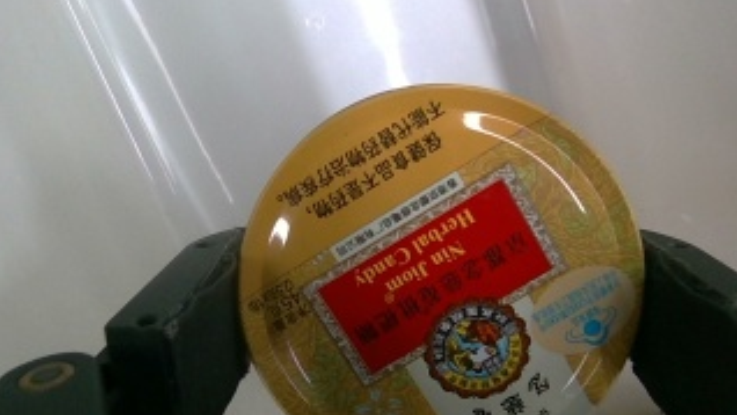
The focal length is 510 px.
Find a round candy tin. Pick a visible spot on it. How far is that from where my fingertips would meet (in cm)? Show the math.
Where the fingertips would meet: pixel (432, 260), depth ≈ 11.2 cm
Round candy tin: pixel (443, 260), depth ≈ 7.3 cm
Ahead = object depth − fingertip depth = 7.3 − 11.2 = -3.9 cm
Right of the fingertips ≈ -0.1 cm
Down from the fingertips ≈ -0.2 cm
Total distance = √(ahead² + right² + down²) = √((-3.9)² + (-0.1)² + (-0.2)²) = 3.9 cm
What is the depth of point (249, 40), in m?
0.173
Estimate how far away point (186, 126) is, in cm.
17.4
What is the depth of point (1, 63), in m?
0.163
